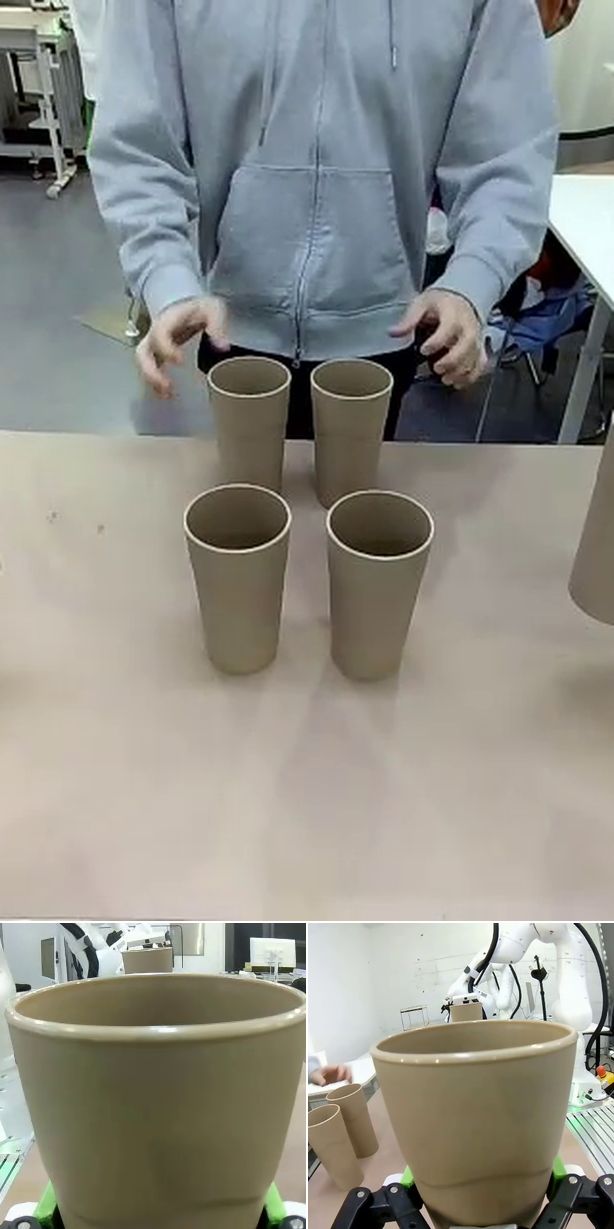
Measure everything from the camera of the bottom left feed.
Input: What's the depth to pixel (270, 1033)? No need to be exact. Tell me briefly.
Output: Pixel (270, 1033) sits about 0.06 metres away.
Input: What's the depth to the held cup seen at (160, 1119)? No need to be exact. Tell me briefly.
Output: The held cup seen at (160, 1119) sits about 0.07 metres away.
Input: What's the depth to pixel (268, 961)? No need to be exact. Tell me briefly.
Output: Pixel (268, 961) sits about 5.17 metres away.
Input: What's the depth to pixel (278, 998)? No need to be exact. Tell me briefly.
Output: Pixel (278, 998) sits about 0.10 metres away.
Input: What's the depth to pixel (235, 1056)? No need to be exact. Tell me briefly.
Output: Pixel (235, 1056) sits about 0.06 metres away.
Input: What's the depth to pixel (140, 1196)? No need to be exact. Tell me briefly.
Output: Pixel (140, 1196) sits about 0.08 metres away.
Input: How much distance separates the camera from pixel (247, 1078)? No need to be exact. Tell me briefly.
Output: The camera is 0.07 metres from pixel (247, 1078).
